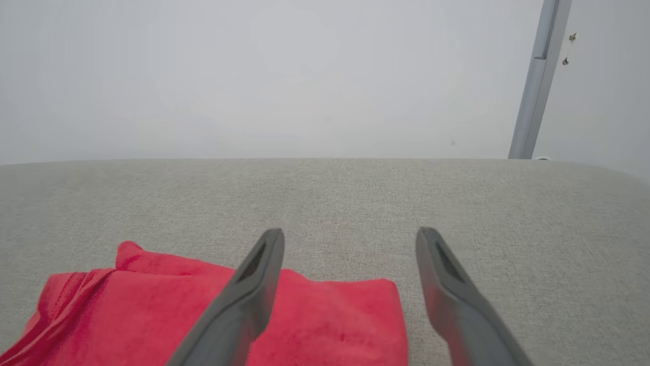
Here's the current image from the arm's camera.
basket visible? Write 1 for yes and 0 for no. 0
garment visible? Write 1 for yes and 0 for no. 1
